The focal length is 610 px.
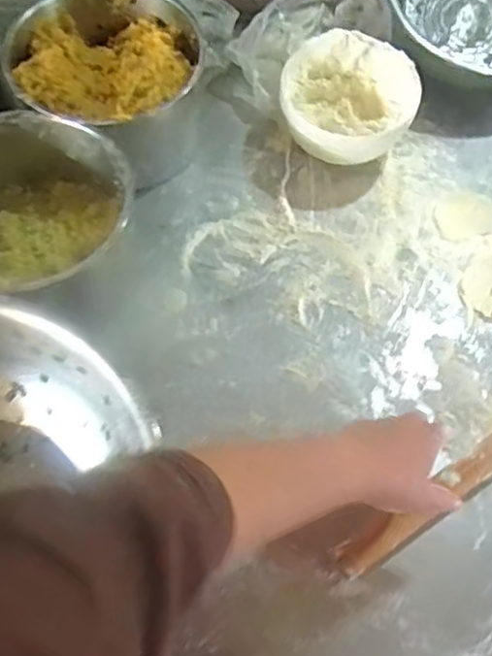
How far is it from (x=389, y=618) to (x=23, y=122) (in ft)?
1.96

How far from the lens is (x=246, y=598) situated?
20.92 inches

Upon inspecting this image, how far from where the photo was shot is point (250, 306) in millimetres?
682

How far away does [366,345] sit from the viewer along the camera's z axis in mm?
664

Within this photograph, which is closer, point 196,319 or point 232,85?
point 196,319

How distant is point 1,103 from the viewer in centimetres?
66.4

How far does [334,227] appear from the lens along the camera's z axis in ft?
2.40

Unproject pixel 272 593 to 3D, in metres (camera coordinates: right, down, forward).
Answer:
(0.024, 0.240, 0.535)

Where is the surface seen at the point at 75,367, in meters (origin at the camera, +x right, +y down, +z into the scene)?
(-0.155, 0.037, 0.553)

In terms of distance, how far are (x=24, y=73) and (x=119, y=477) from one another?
0.54 metres

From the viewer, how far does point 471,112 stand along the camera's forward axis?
828 millimetres

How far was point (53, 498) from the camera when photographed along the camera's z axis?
278 mm

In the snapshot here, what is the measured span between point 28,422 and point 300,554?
296mm

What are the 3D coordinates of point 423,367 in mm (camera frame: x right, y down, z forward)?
(190, 43, 654)

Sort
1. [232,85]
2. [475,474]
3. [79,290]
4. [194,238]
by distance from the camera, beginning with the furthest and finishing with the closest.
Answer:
[232,85] > [194,238] > [79,290] > [475,474]

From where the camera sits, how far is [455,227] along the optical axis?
72.9 centimetres

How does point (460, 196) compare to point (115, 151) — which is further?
point (460, 196)

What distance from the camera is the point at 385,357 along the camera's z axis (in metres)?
0.66

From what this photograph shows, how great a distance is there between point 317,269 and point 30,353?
325mm

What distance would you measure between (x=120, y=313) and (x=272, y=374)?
0.17m

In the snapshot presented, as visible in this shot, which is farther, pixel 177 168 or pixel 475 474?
pixel 177 168

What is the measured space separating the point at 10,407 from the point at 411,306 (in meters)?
0.44

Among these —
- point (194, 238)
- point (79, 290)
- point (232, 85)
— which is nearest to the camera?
point (79, 290)
